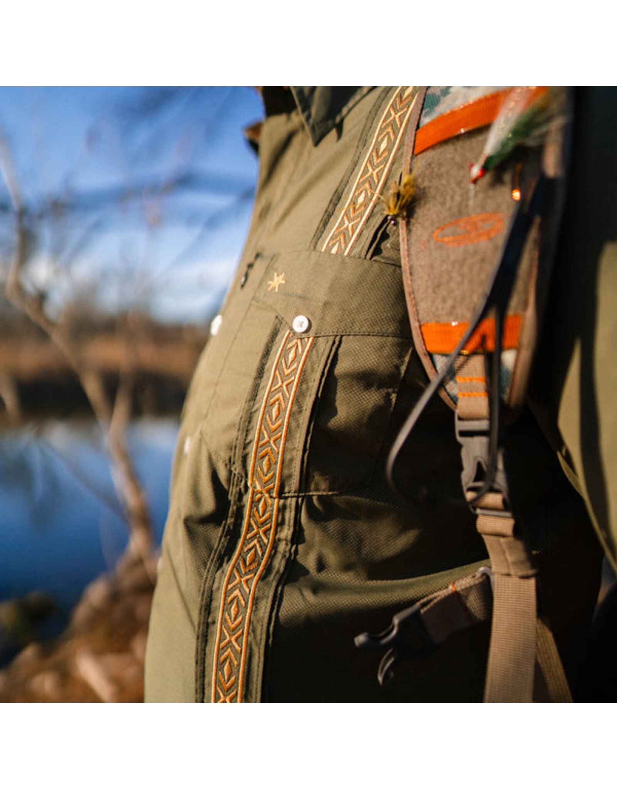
For the yellow dry fly located at 400,198, the width is 1.5 cm.
The estimated length of the webbing buckle located at 480,465 is 5.7 cm.
A ruler laid along the yellow dry fly located at 400,198 would read about 3.3 cm.
The estimated distance from the olive green shirt located at 326,447 to the yellow dry fly located at 400,198 is 15.0 cm.
